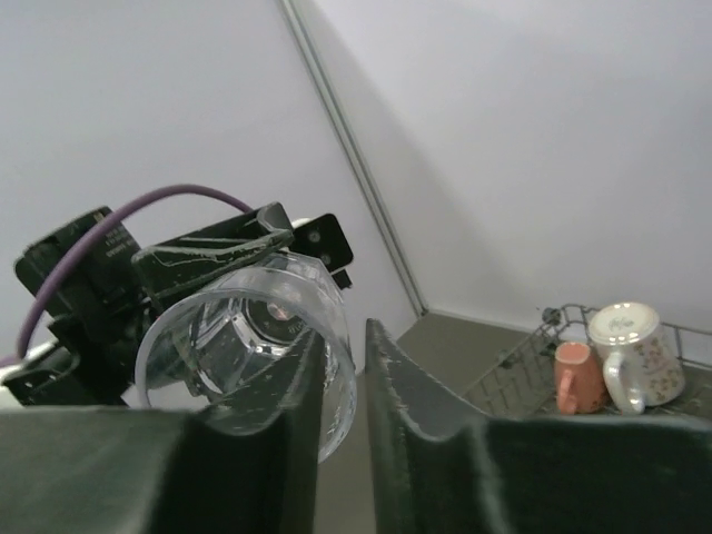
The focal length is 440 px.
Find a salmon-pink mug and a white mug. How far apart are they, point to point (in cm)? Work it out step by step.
Salmon-pink mug: pixel (582, 394), depth ≈ 60.9 cm
White mug: pixel (643, 375), depth ≈ 56.6 cm
Offset across the image ≈ 6.9 cm
Depth offset = 60.9 - 56.6 = 4.3 cm
Straight-line distance = sqrt(offset across the image^2 + depth offset^2) = sqrt(6.9^2 + 4.3^2) = 8.1 cm
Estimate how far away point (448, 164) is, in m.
0.816
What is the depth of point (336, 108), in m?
0.950
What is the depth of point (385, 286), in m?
1.083
